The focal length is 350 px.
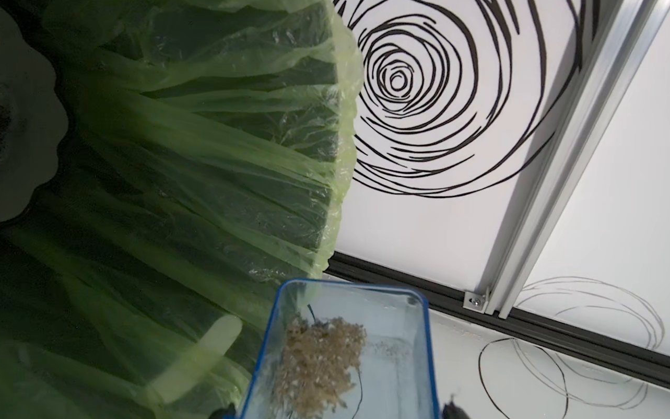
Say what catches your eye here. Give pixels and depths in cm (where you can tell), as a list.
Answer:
- shavings (318, 371)
- green bag (150, 173): 24.3 cm

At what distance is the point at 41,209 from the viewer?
0.24 m

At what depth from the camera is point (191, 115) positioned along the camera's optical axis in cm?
22.4

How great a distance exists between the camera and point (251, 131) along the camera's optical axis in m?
0.22

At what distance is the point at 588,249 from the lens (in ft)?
1.35

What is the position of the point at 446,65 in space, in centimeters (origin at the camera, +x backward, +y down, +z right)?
(-35.5, -13.4, 11.2)

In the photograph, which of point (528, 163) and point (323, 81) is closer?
point (323, 81)

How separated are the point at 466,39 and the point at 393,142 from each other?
13.3 centimetres

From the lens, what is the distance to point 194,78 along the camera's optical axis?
202 millimetres

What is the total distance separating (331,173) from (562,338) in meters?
0.47

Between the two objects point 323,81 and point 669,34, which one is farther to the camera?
point 669,34

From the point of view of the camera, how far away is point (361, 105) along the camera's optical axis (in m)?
0.42

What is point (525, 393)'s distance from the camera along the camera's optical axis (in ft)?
1.52

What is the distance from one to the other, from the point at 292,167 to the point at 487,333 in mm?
450

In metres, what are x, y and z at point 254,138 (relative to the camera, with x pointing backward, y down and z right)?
(-0.218, -0.041, -0.050)

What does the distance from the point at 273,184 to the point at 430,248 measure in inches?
13.65

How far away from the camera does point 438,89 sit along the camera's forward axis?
372mm

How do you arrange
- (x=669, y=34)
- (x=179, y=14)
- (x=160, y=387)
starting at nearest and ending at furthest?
(x=160, y=387)
(x=179, y=14)
(x=669, y=34)
